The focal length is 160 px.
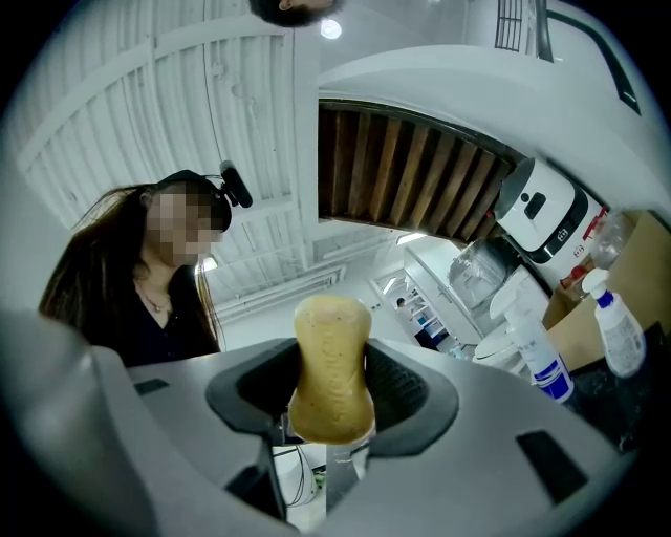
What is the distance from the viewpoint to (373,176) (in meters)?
1.616

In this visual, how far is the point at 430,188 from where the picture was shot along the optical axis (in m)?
1.518

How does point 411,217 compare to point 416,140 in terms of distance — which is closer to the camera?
point 416,140

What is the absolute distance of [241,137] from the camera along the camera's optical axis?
3.554ft

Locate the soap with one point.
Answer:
(329, 362)

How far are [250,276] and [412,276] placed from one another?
2.918 m

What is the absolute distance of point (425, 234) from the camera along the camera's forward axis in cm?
195.7

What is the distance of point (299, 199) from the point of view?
1593 millimetres

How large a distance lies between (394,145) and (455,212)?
119.1 cm

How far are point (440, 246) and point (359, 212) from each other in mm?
2267

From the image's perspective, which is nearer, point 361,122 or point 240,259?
point 361,122

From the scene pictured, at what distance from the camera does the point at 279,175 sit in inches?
59.76

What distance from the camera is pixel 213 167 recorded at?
1.138 m

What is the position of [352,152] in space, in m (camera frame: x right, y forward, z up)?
(0.183, 1.458, 1.157)

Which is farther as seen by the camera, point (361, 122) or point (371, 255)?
point (371, 255)

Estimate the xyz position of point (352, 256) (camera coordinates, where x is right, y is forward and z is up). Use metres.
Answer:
(0.304, 2.724, 0.109)

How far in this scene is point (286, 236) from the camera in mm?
2131

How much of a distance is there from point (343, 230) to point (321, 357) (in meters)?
2.188
